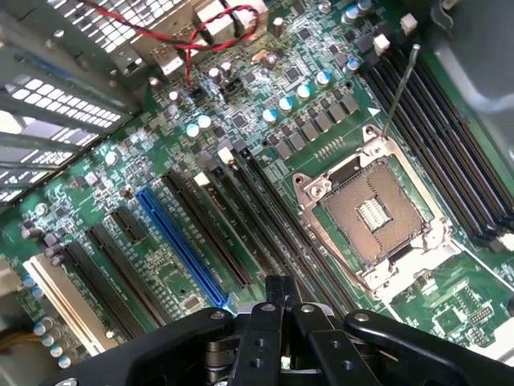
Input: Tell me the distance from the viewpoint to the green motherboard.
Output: approximately 20.9 cm
